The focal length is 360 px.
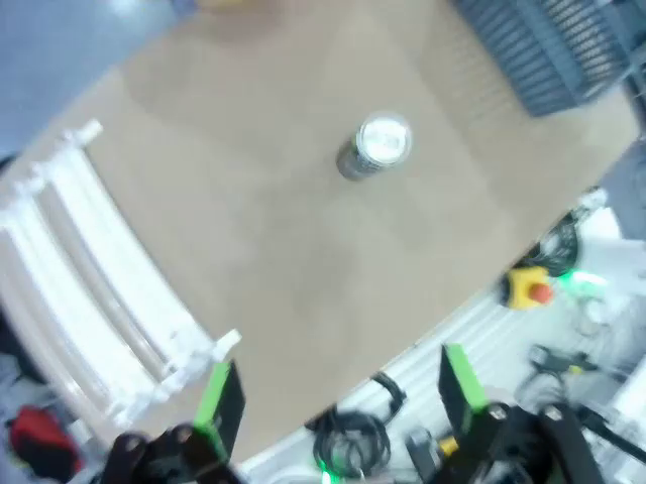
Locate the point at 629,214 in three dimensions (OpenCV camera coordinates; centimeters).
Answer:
(82.1, -13.0, 75.8)

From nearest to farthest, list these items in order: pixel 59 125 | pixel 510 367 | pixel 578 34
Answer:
pixel 59 125
pixel 578 34
pixel 510 367

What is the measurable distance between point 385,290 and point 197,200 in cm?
28.5

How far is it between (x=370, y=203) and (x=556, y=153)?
1.163 ft

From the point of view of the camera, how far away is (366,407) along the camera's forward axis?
671mm

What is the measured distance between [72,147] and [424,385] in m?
0.74

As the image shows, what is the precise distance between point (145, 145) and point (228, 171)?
0.13 m

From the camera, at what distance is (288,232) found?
478 millimetres

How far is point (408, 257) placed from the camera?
50.6cm

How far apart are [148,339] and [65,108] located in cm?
37.0

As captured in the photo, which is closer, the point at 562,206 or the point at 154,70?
the point at 154,70

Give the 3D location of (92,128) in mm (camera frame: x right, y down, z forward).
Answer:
(-341, -191, 422)

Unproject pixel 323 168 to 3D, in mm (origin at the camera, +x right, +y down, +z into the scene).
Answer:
(-9, -124, 477)

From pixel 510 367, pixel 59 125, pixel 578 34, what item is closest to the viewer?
pixel 59 125

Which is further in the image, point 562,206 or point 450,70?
point 562,206

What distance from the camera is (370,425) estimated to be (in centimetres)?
64.9

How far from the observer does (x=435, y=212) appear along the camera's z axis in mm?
506

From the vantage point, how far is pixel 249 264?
1.557 feet

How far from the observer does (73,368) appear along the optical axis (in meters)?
0.44

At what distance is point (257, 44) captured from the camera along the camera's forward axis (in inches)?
17.54

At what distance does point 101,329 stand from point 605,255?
0.93 m

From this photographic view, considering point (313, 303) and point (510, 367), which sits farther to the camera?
point (510, 367)

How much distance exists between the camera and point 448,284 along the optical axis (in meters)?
0.52
